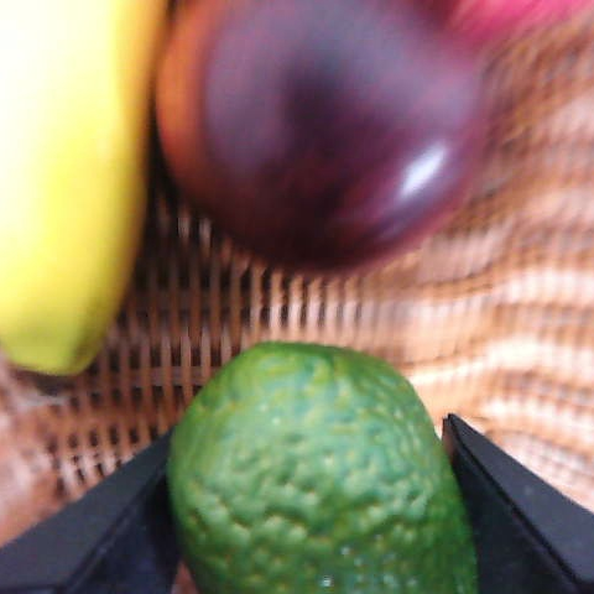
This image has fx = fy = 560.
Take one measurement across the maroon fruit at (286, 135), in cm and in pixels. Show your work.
Physical size ≈ 6.6 cm
Edges: (160, 135), (488, 135)
Size in pixels = 488 − 160 = 328 px
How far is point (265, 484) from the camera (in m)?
0.078
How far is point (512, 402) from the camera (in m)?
0.172
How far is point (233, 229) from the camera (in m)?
0.116
